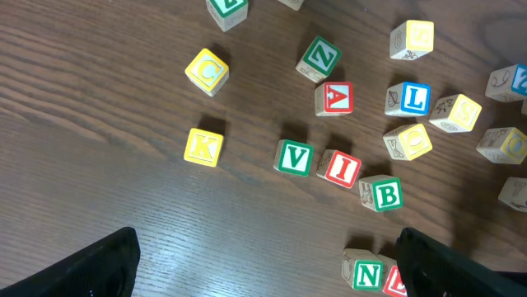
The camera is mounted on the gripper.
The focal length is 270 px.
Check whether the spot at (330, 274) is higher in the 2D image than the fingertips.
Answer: no
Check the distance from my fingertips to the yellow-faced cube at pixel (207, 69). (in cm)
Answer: 18.8
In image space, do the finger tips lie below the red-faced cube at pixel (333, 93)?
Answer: yes
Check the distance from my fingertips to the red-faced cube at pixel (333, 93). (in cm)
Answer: 19.5
